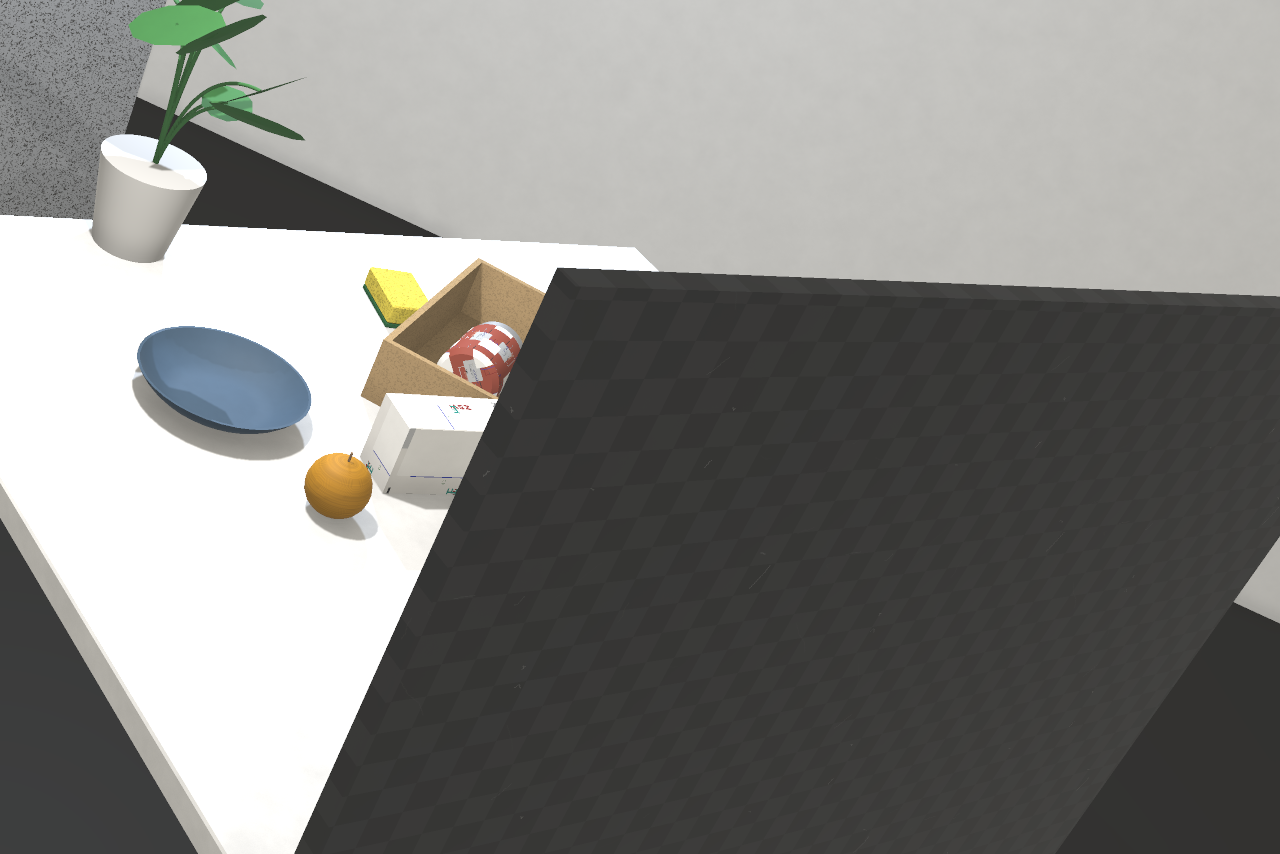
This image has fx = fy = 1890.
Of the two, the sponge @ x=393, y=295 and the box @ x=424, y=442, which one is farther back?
The sponge

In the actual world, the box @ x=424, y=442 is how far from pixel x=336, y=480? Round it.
About 12 cm

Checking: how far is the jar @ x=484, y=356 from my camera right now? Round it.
About 208 cm

